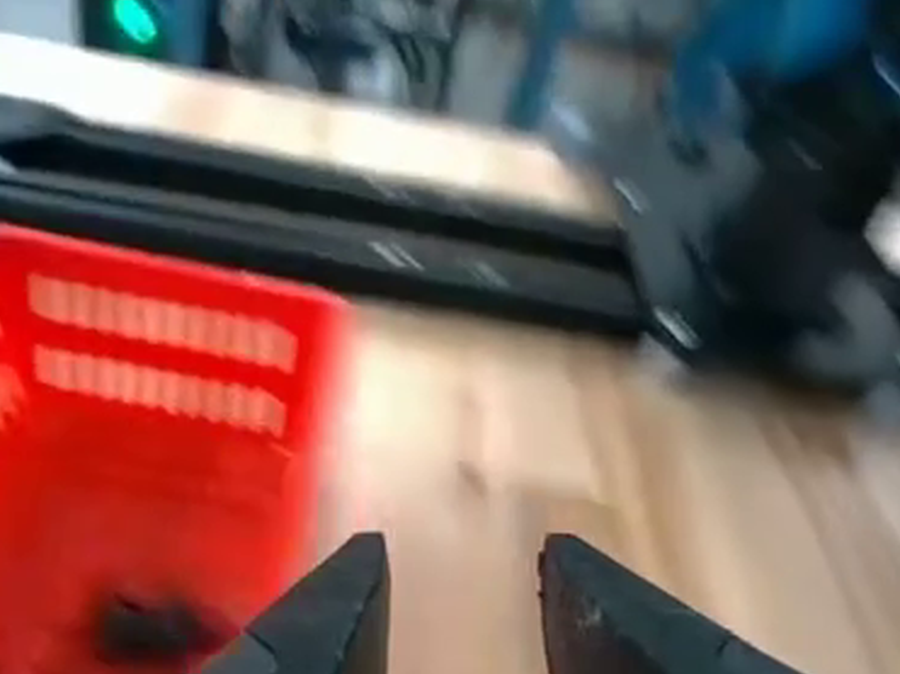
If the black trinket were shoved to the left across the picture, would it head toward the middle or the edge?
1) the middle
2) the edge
2
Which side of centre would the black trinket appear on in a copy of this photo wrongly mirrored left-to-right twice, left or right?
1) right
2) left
2
